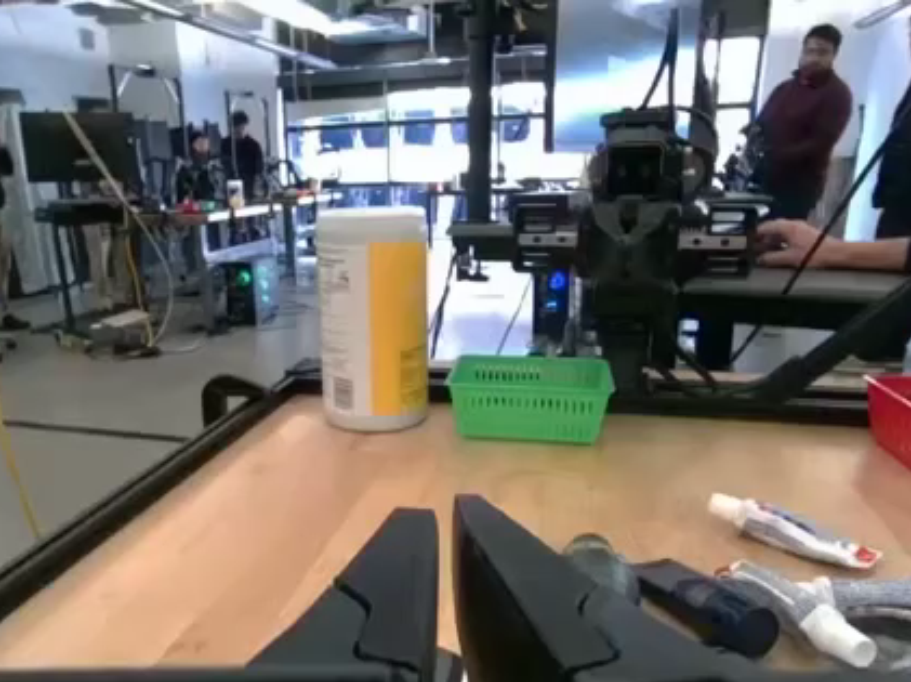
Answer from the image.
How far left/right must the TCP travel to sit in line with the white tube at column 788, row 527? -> right by 10.4 inches
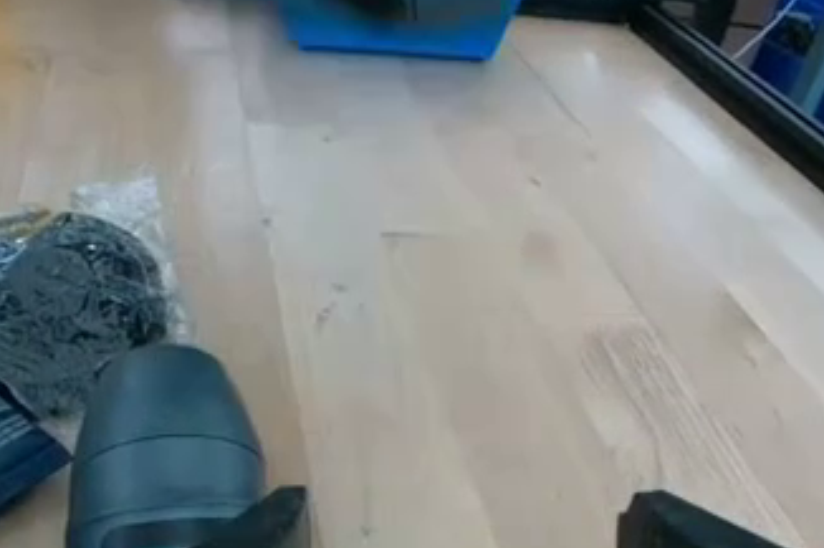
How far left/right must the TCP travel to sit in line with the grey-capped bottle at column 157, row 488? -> left by 2.2 inches
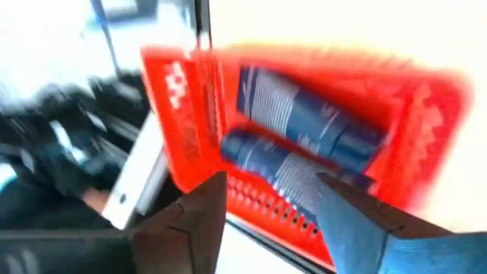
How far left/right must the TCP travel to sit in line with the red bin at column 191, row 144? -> left by 1.9 inches
